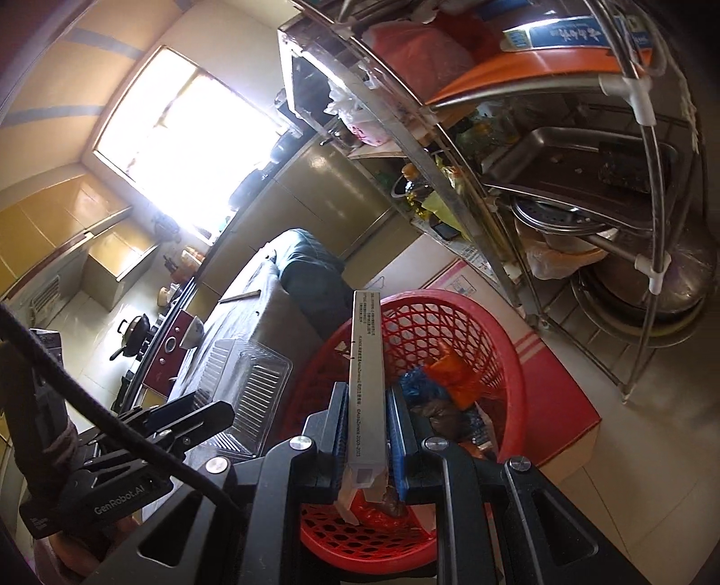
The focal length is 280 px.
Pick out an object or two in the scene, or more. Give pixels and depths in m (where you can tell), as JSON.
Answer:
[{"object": "flat white cardboard medicine box", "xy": [368, 374], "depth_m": 0.119}, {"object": "round red plastic mesh basket", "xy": [504, 342]}]

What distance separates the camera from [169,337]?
115.6 cm

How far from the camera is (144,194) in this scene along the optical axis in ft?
5.25

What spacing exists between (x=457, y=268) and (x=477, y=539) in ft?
1.38

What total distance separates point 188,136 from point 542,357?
2535mm

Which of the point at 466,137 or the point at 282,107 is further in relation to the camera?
the point at 282,107

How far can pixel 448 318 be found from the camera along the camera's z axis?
0.23 m

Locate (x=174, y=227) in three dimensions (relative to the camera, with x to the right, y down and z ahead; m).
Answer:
(-1.619, -0.758, 1.859)

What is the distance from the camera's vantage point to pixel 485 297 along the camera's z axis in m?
0.35

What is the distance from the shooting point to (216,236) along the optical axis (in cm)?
207.1

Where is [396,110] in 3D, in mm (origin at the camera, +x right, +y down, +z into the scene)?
(67, -439, 466)

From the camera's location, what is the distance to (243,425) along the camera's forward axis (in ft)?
0.83

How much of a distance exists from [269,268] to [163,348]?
109.7 centimetres

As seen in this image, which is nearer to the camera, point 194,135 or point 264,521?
point 264,521

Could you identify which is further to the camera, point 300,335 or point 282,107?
point 282,107

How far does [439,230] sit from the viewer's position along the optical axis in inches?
32.24

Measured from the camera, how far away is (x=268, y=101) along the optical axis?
5.040 feet

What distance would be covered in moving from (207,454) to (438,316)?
0.30 metres
